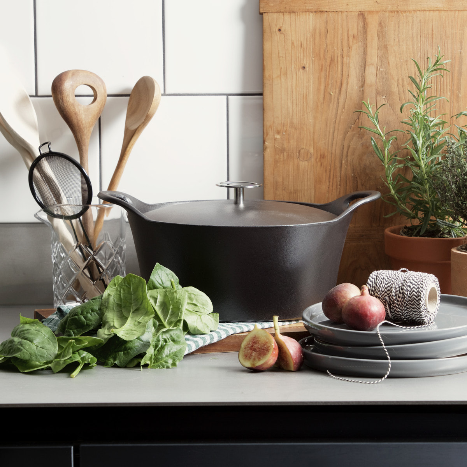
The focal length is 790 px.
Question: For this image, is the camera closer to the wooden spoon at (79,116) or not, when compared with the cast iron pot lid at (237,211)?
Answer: No

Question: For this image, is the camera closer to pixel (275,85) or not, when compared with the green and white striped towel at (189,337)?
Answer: No

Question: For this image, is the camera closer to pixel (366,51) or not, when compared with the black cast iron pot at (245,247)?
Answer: No

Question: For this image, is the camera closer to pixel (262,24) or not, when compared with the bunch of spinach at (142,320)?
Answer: No

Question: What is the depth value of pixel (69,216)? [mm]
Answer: 1029

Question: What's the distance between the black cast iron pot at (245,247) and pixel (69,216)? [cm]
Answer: 26.5

